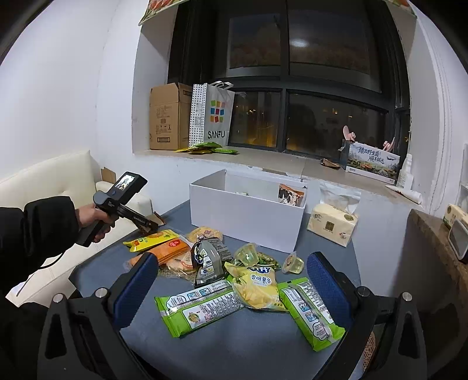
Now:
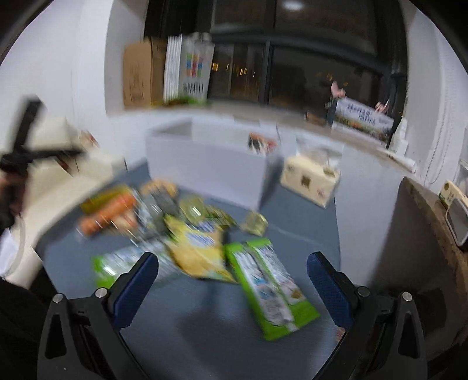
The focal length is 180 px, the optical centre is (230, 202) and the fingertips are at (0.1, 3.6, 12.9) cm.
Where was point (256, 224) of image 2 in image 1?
[294, 265]
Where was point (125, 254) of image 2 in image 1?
[191, 297]
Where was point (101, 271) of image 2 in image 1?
[167, 311]
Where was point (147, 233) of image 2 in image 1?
[208, 276]
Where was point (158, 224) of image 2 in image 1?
[217, 268]
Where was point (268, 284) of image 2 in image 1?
[312, 310]
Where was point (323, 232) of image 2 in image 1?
[347, 268]
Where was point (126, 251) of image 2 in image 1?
[192, 294]
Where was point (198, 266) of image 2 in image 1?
[261, 301]
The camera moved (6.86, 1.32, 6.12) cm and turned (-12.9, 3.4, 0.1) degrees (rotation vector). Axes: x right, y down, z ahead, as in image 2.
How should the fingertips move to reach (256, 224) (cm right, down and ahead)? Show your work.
In image 1: (294, 265)
Lens distortion: too large to triangulate
Depth ≈ 29.7 cm
Right of the camera = (x - centre x) · depth / focal length = (256 - 230) · 29.7 / 180 = 4.3 cm
Down from the camera = (y - centre y) · depth / focal length = (224 - 202) · 29.7 / 180 = 3.6 cm
Offset = (right, down, depth) - fingertips = (4.3, 3.6, 29.7) - (0.1, 3.6, 12.9) = (4.2, 0.0, 16.8) cm
Would the fingertips close on that exact spot? no
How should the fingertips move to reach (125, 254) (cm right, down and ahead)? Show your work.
In image 1: (191, 297)
Lens distortion: too large to triangulate
Depth ≈ 22.1 cm
Right of the camera ≈ -15.3 cm
Down from the camera ≈ 7.6 cm
Offset = (right, down, depth) - fingertips = (-15.3, 7.6, 22.1) - (0.1, 3.6, 12.9) = (-15.4, 4.0, 9.2) cm
Would the fingertips close on that exact spot? no
